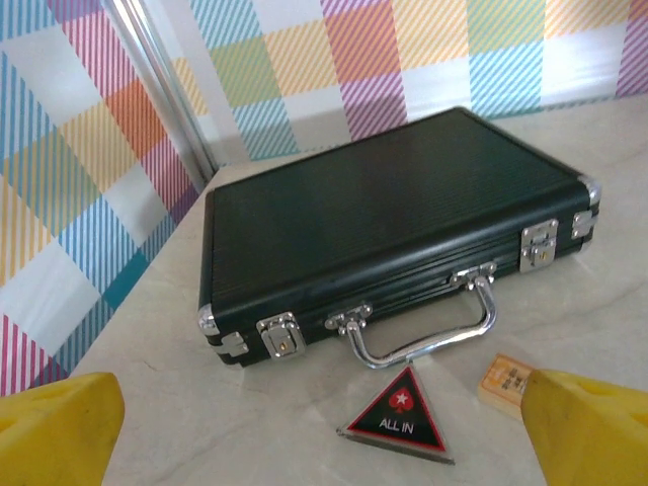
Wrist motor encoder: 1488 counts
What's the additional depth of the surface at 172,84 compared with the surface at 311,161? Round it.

0.19 meters.

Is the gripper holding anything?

No, the yellow fingers are apart with nothing gripped between them.

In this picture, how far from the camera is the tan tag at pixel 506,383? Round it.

0.23 meters.

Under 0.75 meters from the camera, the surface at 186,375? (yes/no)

Yes.

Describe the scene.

A closed black case with silver corners, latches and a handle lies on a pale, marbled surface. In front of it are a dark triangular piece with a red border and a small tan block with dark markings. Colorful checked material covers the background, and two yellow gripper fingers show at the lower edges.

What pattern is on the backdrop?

It has a multicolored check pattern, with many of the squares filled with diagonal stripes.

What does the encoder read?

1488 counts

